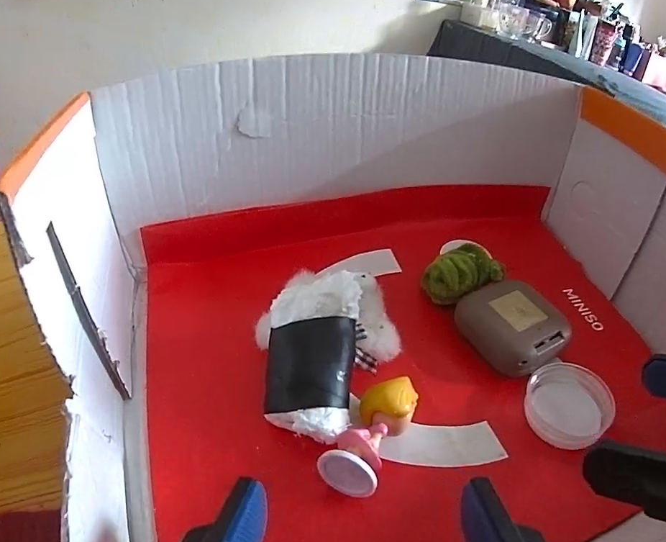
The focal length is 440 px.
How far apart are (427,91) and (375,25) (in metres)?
1.102

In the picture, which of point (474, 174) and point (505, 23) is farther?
point (505, 23)

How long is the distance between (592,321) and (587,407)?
6.8cm

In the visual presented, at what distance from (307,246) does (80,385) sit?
149 millimetres

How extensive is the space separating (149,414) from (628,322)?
0.252 meters

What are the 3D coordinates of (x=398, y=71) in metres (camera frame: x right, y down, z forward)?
(0.031, -0.107, 0.214)

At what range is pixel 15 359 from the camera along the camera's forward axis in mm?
193

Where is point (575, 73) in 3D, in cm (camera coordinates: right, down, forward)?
(46.5, -42.9, 73.3)

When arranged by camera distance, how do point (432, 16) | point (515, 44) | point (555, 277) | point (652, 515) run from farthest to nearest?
point (432, 16) → point (515, 44) → point (555, 277) → point (652, 515)

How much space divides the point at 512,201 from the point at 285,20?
1.049 metres

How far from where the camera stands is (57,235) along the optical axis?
4.85 inches

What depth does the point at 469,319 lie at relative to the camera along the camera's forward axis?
192 millimetres

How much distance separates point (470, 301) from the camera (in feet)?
0.648

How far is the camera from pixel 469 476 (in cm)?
14.2

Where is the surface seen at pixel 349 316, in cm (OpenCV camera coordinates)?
(0.6, 1.7, 16.7)

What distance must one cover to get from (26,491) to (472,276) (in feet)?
0.746

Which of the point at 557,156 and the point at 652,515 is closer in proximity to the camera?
the point at 652,515

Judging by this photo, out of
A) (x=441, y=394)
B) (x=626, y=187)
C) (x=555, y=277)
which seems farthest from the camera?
(x=555, y=277)

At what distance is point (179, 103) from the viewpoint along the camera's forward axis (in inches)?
7.49

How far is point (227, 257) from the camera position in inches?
9.42

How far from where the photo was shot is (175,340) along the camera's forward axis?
19.3 cm

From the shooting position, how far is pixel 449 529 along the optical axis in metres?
0.126

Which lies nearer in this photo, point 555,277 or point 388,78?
point 388,78
